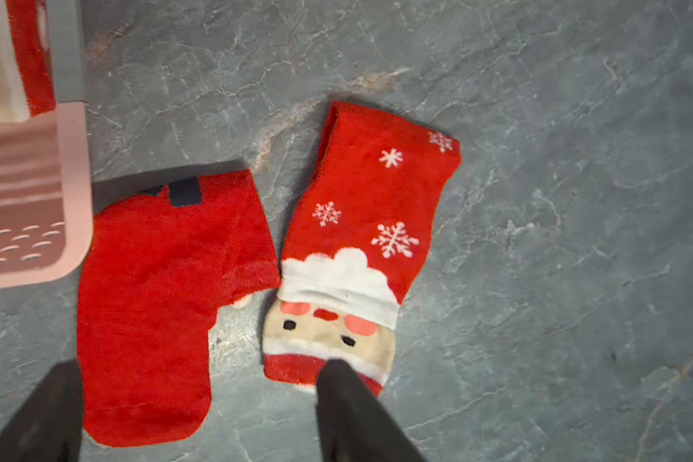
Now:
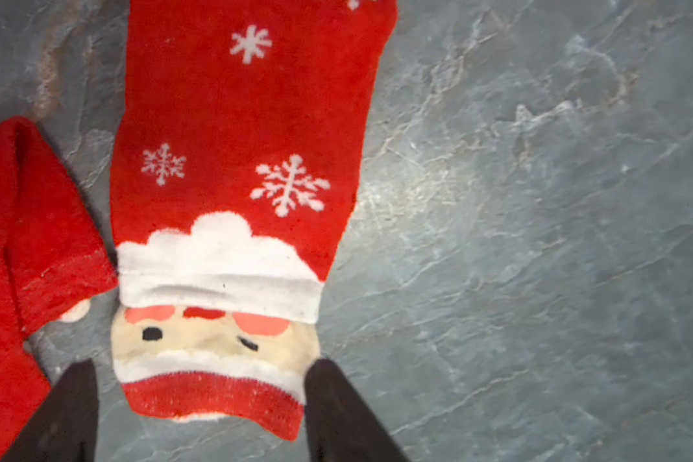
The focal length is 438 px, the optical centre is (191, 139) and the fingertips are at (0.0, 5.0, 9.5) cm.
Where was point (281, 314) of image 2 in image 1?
[375, 320]
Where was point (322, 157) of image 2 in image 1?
[416, 226]
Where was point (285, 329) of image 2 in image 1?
[375, 332]
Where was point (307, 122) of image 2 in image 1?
[411, 205]
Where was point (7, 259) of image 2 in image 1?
[227, 253]
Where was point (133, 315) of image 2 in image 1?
[285, 307]
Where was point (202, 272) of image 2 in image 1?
[333, 285]
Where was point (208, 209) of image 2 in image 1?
[347, 245]
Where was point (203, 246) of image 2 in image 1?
[338, 268]
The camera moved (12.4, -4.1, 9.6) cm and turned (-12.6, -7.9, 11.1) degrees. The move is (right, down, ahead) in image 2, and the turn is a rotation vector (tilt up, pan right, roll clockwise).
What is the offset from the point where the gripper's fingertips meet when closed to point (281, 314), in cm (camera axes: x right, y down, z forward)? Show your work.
Same point in image 1: (375, 320)
Lens distortion: small
With the camera's turn undone = (375, 320) rotated by (12.6, 7.9, -11.1) degrees = (461, 180)
Shift in x = 461 − 281 = 180 px
Pixels from centre = 461 − 191 = 270 px
Depth = (focal length × move right − pixels from centre × move ahead) / shift = (438 × 12.4 − 270 × 9.6) / 180 = (5431.2 − 2592) / 180 = 2839.2 / 180 = 15.8 cm
Right of the camera ≈ 3.2 cm
Down from the camera ≈ 5.9 cm
From the fingertips = (right, down, depth) − fingertips = (3.2, 5.9, 15.8) − (0.0, 5.0, 9.5) = (3.2, 0.9, 6.3) cm
Between the fingers? no
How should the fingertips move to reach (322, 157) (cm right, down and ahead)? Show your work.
Same point in image 1: (416, 226)
Lens distortion: small
With the camera's turn undone = (416, 226) rotated by (12.6, 7.9, -11.1) degrees = (500, 78)
Shift in x = 500 − 322 = 178 px
Pixels from centre = 500 − 191 = 309 px
Depth = (focal length × move right − pixels from centre × move ahead) / shift = (438 × 12.4 − 309 × 9.6) / 178 = (5431.2 − 2966.4) / 178 = 2464.8 / 178 = 13.8 cm
Right of the camera = (x − centre x) × depth / focal length = (322 − 191) × 13.8 / 438 = 4.1 cm
Down from the camera = (y − centre y) × depth / focal length = (157 − 139) × 13.8 / 438 = 0.6 cm
From the fingertips = (right, down, depth) − fingertips = (4.1, 0.6, 13.8) − (0.0, 5.0, 9.5) = (4.1, -4.4, 4.3) cm
Between the fingers? no
